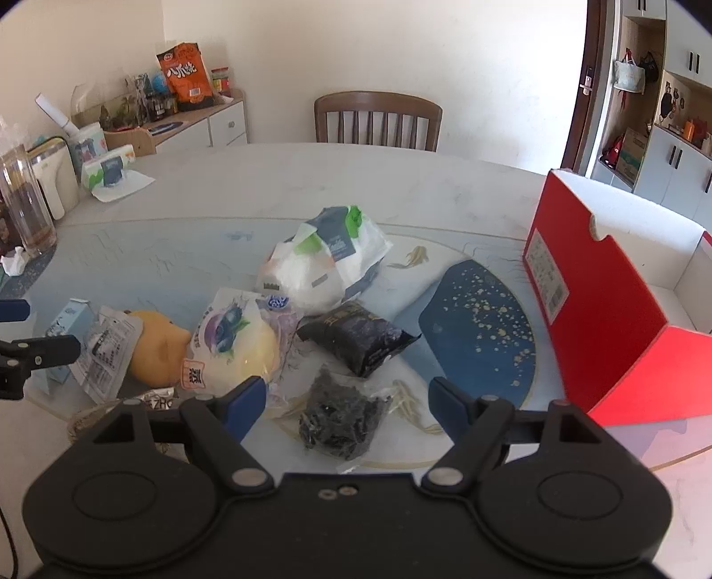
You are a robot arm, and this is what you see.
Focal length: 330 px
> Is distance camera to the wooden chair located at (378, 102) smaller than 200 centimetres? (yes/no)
Yes.
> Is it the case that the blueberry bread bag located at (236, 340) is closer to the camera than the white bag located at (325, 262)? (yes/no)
Yes.
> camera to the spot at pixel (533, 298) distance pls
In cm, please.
28.7 centimetres.
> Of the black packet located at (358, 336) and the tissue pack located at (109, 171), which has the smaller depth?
The black packet.
